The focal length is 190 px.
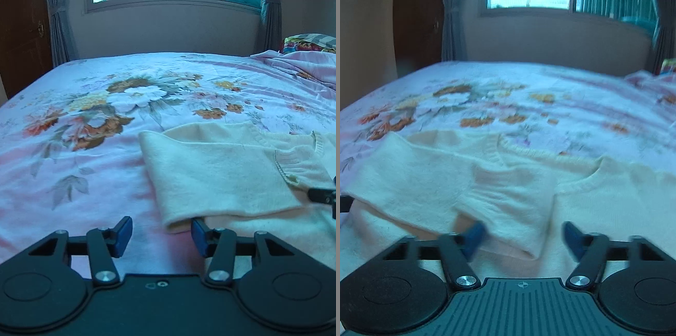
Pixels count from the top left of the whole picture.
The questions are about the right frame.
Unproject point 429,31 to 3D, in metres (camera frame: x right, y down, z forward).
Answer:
(-0.896, -1.507, 1.610)

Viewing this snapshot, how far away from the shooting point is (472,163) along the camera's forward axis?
0.23 metres

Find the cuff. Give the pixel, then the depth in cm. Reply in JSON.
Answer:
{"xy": [513, 220], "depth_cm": 16.9}

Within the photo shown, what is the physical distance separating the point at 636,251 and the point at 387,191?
239mm

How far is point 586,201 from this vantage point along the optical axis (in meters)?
0.18

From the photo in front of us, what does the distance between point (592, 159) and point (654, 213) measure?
4.50 inches

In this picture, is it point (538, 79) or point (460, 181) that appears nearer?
point (460, 181)

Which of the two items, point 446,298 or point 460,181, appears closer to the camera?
point 446,298

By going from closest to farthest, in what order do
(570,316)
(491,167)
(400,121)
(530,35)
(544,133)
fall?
(570,316) < (491,167) < (544,133) < (400,121) < (530,35)

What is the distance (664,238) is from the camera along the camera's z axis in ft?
0.45

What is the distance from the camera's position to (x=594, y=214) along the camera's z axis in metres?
0.17

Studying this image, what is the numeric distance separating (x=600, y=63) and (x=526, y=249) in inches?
67.99

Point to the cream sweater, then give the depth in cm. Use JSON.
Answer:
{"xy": [639, 207], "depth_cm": 17.3}

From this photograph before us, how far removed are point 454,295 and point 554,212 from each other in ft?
0.46

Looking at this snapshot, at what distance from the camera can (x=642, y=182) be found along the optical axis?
20.2cm

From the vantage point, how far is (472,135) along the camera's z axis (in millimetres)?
289

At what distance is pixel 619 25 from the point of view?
1108mm

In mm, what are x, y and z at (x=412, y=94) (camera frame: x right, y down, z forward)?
(-318, -242, 548)

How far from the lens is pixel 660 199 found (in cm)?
17.8
